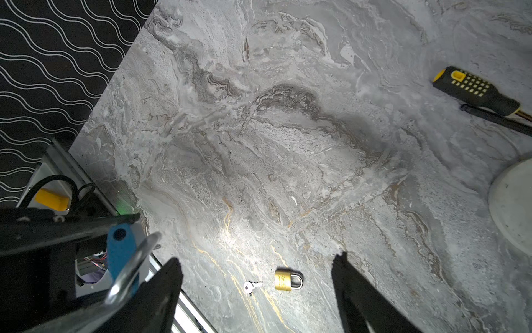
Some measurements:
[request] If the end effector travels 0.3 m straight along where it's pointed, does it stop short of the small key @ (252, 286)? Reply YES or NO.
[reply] NO
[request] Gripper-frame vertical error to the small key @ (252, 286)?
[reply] Move 8.6 in down.
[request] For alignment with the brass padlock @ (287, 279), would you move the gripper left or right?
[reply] The brass padlock @ (287, 279)? right.
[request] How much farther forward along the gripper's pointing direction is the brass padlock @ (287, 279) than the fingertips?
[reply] 4.5 in from the fingertips.
